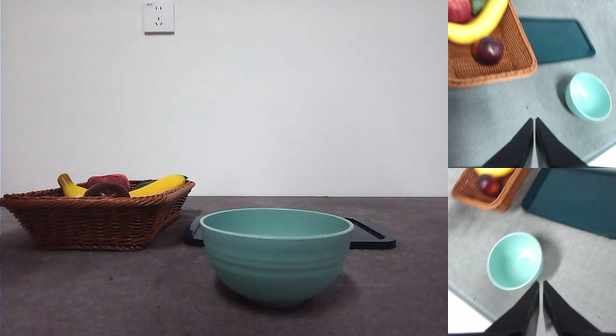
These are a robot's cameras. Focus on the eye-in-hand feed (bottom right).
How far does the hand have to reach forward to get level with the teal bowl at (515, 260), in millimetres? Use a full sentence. To be level with the teal bowl at (515, 260), the gripper must still advance 245 millimetres.
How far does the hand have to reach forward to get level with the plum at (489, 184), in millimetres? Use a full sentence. To be level with the plum at (489, 184), the gripper must still advance 365 millimetres.
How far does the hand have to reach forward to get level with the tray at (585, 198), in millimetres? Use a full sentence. To be level with the tray at (585, 198), the gripper must still advance 300 millimetres.
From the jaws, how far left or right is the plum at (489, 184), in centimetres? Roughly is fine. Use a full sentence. Relative to the jaws, the side-to-side position of the plum at (489, 184) is 13 centimetres left.
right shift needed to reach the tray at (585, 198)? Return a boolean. True
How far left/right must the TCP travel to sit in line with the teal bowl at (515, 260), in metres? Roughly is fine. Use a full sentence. In the left-right direction, the teal bowl at (515, 260) is displaced from the claw by 0.06 metres left.
